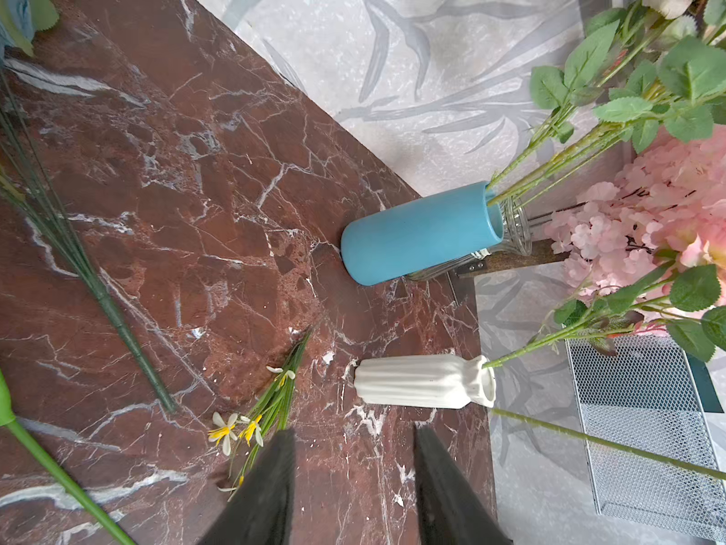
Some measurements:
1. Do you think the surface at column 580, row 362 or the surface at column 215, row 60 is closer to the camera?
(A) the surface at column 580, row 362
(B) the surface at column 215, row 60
(B) the surface at column 215, row 60
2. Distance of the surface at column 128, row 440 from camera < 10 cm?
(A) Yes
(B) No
(B) No
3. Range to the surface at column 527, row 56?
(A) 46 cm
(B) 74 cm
(A) 46 cm
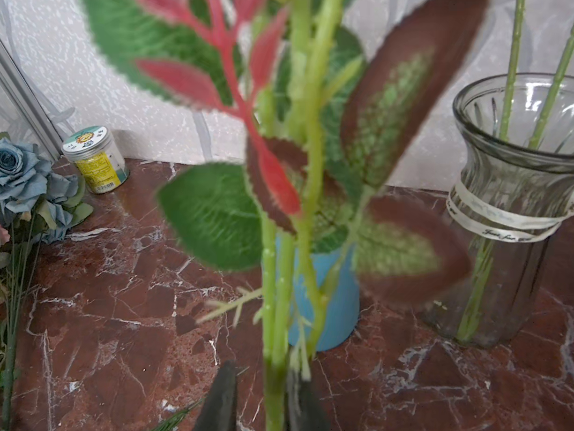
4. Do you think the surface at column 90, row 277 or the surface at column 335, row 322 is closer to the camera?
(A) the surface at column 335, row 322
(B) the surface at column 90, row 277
(A) the surface at column 335, row 322
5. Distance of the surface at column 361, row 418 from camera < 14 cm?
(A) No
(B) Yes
(A) No
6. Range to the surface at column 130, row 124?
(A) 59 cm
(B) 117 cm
(A) 59 cm
